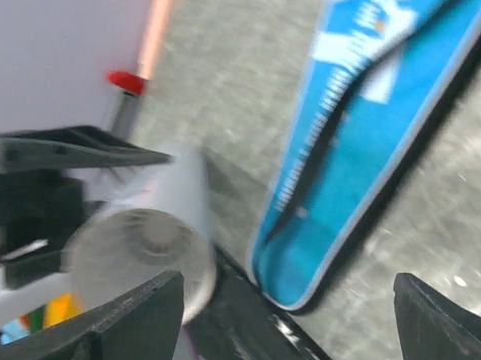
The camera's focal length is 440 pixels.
### How far is the black strap from my fingertips? No need to be exact. Spell it out.
two hundred eighty-eight millimetres

